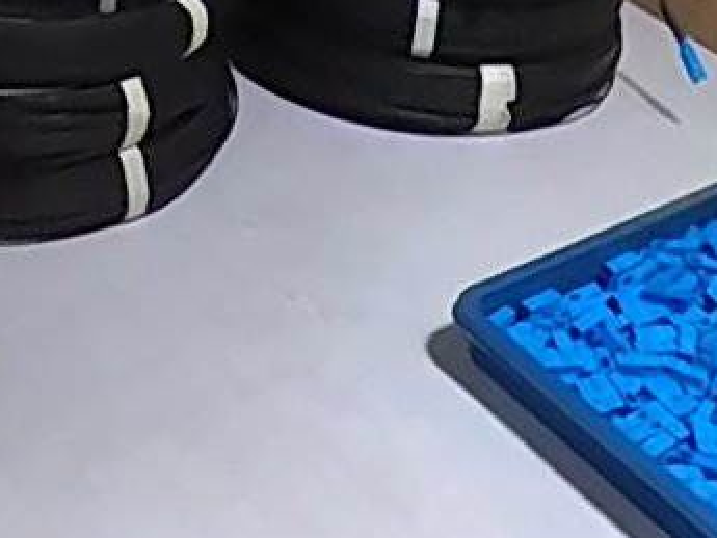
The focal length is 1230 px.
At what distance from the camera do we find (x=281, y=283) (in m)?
0.671

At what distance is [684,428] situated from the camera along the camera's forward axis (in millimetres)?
620

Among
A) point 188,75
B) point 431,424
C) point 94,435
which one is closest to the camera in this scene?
point 94,435

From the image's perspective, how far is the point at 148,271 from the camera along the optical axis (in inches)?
26.23

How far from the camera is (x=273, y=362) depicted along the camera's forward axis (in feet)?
2.056

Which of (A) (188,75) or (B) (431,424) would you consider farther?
(A) (188,75)

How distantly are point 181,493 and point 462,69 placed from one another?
14.77 inches

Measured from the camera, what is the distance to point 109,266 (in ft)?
2.195

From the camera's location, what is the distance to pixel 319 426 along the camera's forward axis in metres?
0.602

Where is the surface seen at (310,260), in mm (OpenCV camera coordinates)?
(-27, -5, 695)

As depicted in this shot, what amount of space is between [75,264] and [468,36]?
299mm

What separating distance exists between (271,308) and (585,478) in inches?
7.22

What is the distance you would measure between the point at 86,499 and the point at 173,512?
3.8 centimetres

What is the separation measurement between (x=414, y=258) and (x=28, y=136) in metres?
0.230

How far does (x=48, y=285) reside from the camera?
2.128 ft

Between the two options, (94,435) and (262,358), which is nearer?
(94,435)

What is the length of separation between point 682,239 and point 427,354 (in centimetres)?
17.6

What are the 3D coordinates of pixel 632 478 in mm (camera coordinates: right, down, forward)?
(130, 99, 589)

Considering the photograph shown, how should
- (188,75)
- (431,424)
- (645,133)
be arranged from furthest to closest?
(645,133) > (188,75) > (431,424)

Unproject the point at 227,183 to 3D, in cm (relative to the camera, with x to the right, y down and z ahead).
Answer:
(-7.9, -5.1, 73.6)

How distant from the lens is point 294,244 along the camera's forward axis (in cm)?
70.1

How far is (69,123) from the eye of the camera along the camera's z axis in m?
0.644
